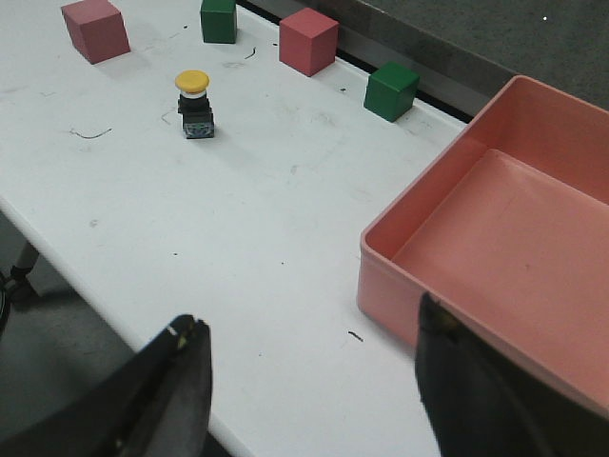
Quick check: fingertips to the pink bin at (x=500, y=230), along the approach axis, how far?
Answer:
373 mm
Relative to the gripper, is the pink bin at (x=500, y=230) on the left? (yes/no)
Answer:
no
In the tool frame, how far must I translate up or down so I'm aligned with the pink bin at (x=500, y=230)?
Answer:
down: 120 mm
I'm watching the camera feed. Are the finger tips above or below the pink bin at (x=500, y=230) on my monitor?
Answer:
below
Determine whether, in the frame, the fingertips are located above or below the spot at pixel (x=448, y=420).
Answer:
above
